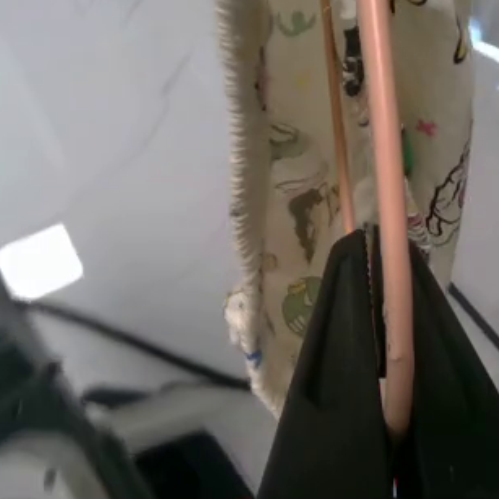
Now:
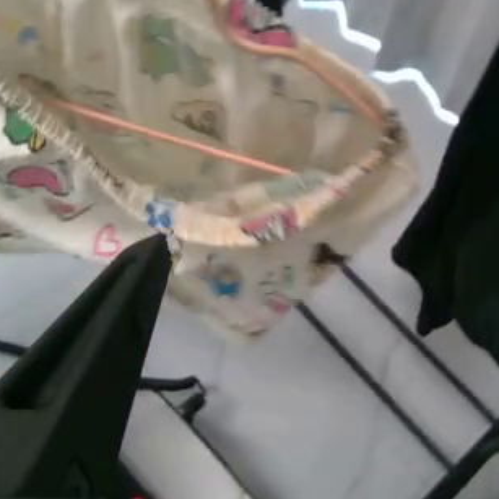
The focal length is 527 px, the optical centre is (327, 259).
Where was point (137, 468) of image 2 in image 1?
[245, 469]
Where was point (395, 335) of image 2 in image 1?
out of view
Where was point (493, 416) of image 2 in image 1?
out of view
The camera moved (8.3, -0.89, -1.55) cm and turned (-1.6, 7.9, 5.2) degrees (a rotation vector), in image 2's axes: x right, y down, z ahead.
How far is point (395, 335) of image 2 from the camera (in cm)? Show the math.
In image 1: out of view, so can't triangulate
Depth ≈ 117.8 cm
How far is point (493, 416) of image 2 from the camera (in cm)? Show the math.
In image 1: out of view, so can't triangulate
Depth ≈ 111.8 cm
